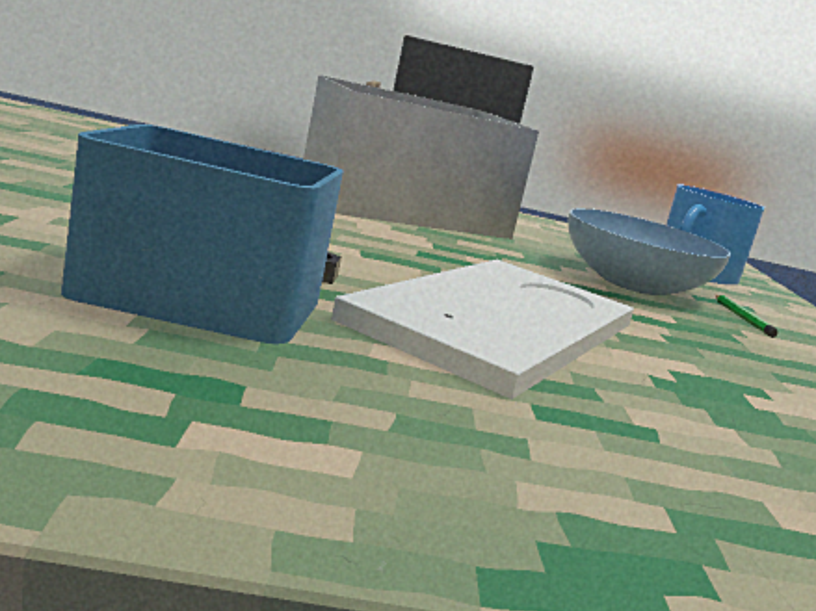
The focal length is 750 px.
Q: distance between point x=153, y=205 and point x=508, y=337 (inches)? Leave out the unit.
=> 7
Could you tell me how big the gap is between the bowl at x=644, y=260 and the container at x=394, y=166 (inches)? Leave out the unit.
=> 2
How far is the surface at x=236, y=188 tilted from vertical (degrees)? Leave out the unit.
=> 0
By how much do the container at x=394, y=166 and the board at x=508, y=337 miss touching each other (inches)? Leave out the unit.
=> 5
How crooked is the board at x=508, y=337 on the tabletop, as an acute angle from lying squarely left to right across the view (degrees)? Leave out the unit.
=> 56
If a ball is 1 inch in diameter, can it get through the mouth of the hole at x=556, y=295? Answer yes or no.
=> Yes.
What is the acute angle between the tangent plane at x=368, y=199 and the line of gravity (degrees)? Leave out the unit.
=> 0
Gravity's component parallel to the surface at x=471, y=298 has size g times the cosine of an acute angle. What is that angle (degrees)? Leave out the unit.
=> 90
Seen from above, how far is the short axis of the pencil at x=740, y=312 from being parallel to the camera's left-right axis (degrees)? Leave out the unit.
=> 11
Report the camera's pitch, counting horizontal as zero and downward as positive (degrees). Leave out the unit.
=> 18
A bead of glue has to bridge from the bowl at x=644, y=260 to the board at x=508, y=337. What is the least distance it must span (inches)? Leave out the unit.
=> 3
